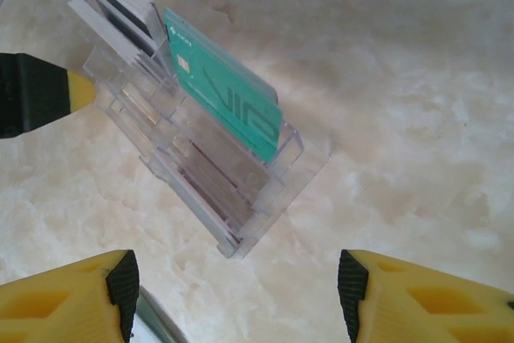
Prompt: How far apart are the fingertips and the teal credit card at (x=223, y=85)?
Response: 101 mm

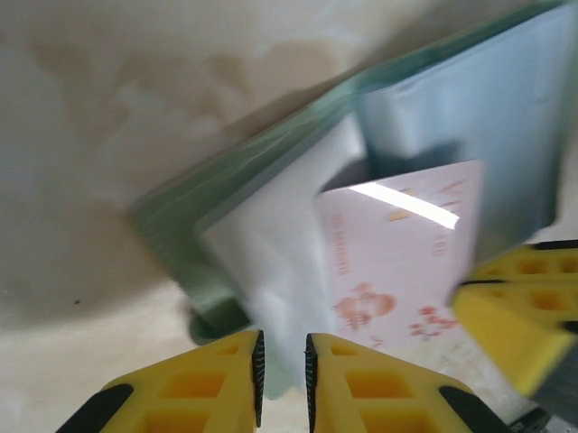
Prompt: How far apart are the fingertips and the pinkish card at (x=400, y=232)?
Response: 57 mm

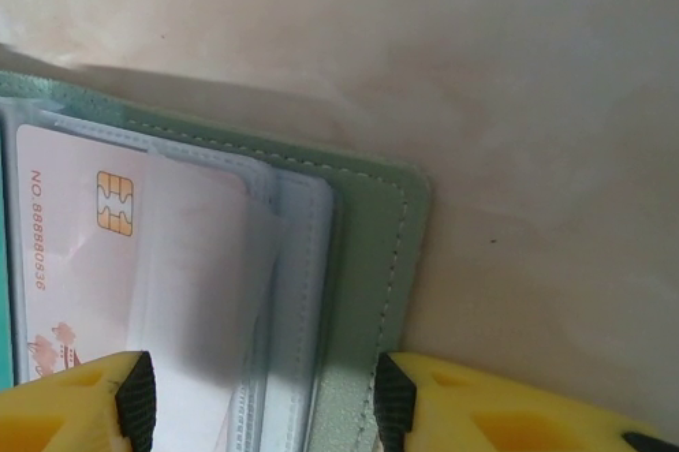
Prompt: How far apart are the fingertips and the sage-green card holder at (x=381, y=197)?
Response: 37 mm

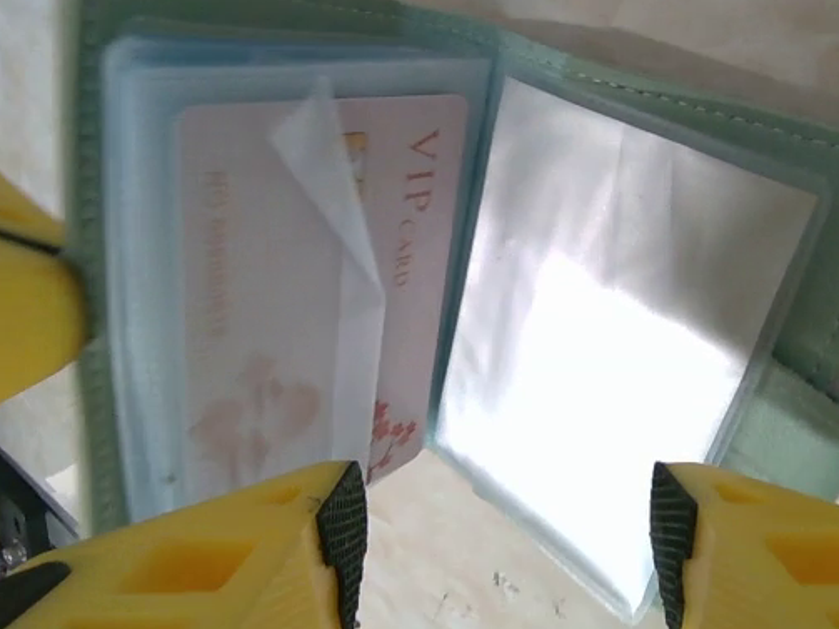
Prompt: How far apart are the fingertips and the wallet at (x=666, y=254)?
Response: 52 mm

